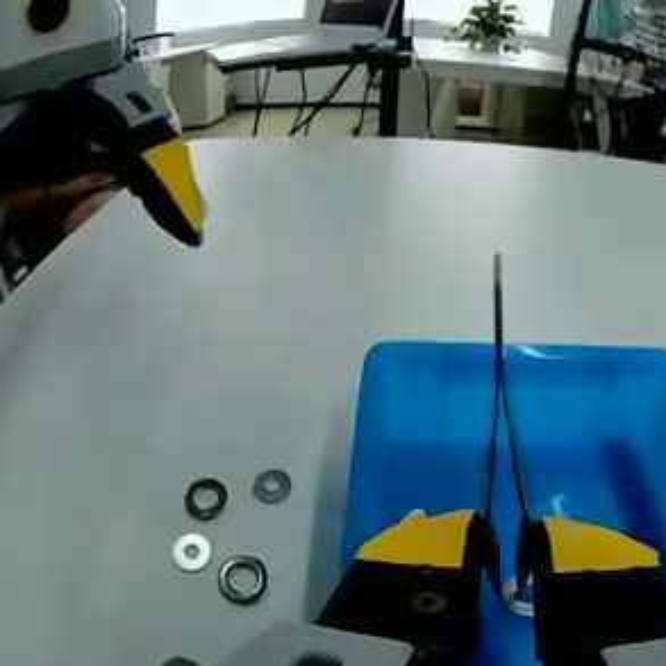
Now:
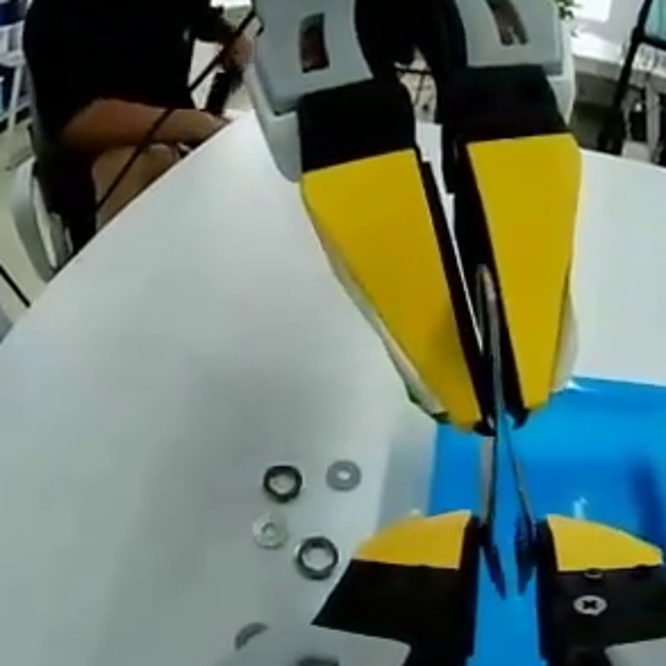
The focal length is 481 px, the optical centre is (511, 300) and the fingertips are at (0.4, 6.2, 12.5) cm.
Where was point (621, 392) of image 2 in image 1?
[587, 356]
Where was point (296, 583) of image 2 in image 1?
[222, 607]
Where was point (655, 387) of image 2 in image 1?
[624, 349]
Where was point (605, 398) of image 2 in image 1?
[570, 366]
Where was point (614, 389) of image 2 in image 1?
[579, 355]
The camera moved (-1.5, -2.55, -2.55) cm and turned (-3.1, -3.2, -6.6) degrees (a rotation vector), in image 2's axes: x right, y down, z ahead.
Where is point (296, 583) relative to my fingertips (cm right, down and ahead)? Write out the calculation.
Match in image 1: (222, 607)
Lens distortion: too large to triangulate
Estimated depth: about 15.1 cm
Right of the camera: about -8.4 cm
Down from the camera: about 11.1 cm
Offset = (right, down, depth) - fingertips = (-8.4, 11.1, 15.1) - (0.4, 6.2, 12.5) = (-8.8, 4.9, 2.6) cm
Between the fingers? no
